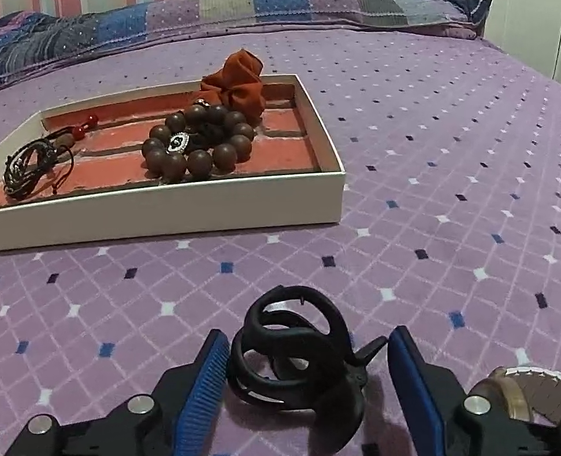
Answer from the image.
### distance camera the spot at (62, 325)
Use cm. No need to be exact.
15 centimeters.

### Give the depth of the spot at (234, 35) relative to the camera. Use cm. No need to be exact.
89 centimeters.

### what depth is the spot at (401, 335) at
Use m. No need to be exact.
0.11 meters.

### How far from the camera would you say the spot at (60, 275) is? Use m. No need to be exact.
0.18 meters.

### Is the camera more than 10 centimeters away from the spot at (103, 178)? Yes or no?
Yes.

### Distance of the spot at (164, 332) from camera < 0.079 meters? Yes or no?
No.

